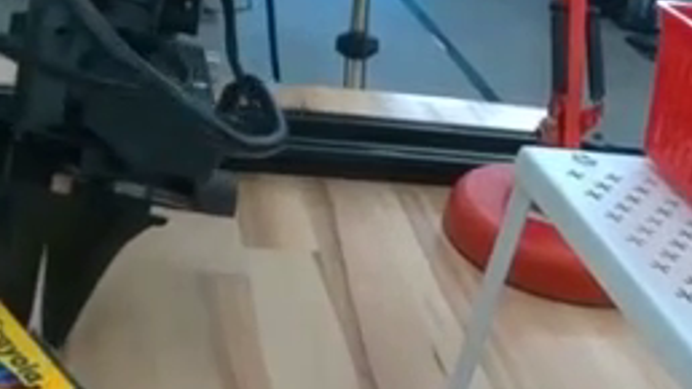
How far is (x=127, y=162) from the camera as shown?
36.1 cm

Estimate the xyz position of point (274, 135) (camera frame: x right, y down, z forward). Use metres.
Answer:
(-0.031, -0.024, 0.371)

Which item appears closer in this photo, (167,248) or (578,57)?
(167,248)

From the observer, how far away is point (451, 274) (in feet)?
1.743

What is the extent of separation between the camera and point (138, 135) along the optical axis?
35.1cm

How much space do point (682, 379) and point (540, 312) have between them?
0.276 m

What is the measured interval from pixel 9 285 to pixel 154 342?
0.247 ft

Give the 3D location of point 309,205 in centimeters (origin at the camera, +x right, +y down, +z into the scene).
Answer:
(-2.5, 0.8, 57.8)

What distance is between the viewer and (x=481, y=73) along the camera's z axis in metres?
3.276

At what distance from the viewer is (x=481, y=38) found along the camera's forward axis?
3.680m

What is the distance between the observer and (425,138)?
67.7 cm

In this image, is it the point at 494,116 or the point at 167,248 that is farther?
the point at 494,116

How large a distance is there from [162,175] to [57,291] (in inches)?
3.21

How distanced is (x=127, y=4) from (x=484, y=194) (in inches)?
11.54

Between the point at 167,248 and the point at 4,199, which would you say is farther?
the point at 167,248

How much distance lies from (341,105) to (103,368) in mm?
394

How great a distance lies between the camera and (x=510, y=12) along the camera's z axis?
164.42 inches

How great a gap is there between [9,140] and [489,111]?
497mm

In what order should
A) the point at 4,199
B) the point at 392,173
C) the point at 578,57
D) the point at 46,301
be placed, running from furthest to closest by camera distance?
1. the point at 392,173
2. the point at 578,57
3. the point at 46,301
4. the point at 4,199

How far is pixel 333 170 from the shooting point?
62.4 cm

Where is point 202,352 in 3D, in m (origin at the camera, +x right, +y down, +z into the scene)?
(-0.071, 0.077, 0.415)

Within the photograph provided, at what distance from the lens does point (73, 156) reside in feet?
1.199

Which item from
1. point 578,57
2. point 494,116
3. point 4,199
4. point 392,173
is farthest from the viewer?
point 494,116
